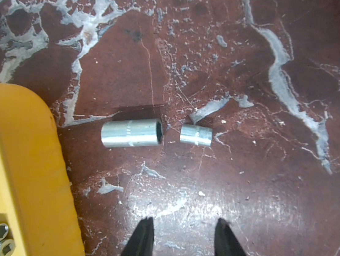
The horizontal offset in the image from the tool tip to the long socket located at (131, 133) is forty millimetres left.
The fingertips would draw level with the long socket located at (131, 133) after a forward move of seventy-four millimetres.
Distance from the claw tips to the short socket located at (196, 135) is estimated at seventy-two millimetres.
